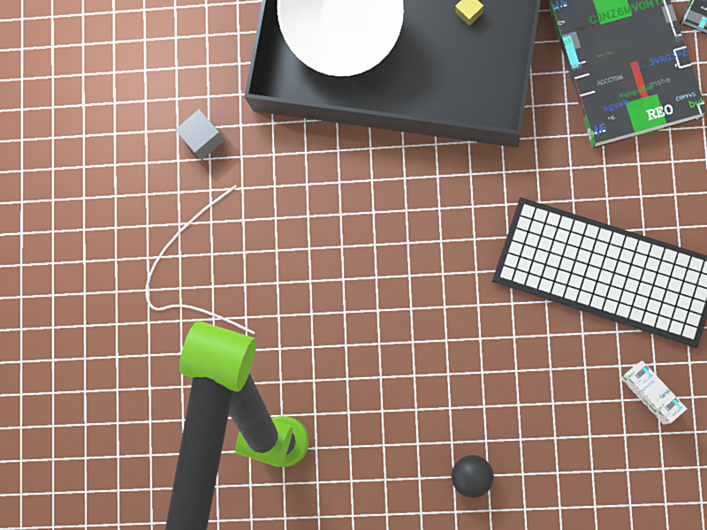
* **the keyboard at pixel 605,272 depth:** 173 cm
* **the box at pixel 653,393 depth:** 165 cm
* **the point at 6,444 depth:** 180 cm
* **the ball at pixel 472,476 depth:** 167 cm
